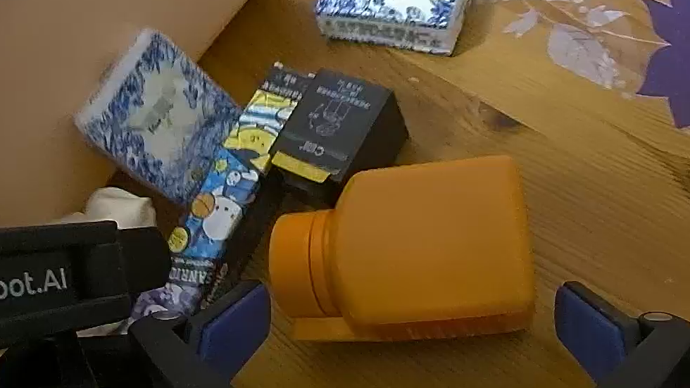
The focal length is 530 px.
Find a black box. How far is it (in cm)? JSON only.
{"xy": [345, 127], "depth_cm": 17.9}
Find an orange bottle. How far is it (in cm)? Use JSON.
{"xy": [423, 251], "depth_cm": 14.8}
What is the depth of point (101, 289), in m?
0.085
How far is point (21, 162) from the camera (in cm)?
16.1
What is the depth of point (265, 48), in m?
0.245
